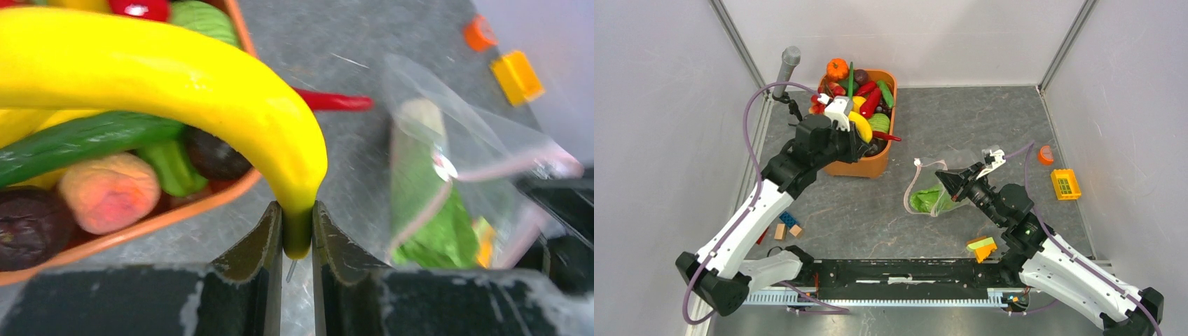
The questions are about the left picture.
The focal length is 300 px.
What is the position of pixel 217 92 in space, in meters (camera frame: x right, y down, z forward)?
(-0.029, -0.026, 0.104)

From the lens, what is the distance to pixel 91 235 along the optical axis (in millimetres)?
211

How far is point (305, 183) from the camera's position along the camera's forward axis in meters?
0.127

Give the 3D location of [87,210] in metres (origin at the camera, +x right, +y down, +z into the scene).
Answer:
(-0.141, 0.027, 0.198)

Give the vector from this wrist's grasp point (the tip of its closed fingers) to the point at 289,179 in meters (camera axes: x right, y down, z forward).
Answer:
(-0.003, -0.014, -0.024)

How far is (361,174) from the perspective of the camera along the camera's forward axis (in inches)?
18.88

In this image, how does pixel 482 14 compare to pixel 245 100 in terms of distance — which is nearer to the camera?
pixel 245 100

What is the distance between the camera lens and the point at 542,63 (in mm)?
625

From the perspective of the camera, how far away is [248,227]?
407 millimetres

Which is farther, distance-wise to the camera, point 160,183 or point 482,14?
point 482,14

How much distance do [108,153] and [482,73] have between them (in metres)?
0.681

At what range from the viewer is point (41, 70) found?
87mm

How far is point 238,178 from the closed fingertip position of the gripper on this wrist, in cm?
11.4

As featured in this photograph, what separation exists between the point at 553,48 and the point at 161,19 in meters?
0.726

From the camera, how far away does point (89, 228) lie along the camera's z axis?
0.205 metres

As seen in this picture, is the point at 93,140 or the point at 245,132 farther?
the point at 93,140

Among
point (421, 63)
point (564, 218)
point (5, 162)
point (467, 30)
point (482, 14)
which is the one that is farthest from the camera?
point (482, 14)

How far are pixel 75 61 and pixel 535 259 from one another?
23.71 inches

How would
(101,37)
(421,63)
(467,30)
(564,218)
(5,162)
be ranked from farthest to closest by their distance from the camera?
(467,30) → (421,63) → (564,218) → (5,162) → (101,37)

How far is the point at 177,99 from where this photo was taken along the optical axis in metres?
0.102

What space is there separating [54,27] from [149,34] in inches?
0.99

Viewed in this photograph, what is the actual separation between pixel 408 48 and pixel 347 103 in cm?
44.5

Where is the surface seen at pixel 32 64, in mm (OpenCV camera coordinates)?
(-77, -30, 86)

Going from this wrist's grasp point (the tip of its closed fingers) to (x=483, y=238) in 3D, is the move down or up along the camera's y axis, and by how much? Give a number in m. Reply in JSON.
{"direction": "down", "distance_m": 0.045}

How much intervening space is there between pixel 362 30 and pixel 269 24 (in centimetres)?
17.3

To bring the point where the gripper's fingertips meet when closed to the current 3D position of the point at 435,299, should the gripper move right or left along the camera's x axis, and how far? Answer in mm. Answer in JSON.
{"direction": "right", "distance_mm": 16}

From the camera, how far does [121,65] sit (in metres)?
0.093
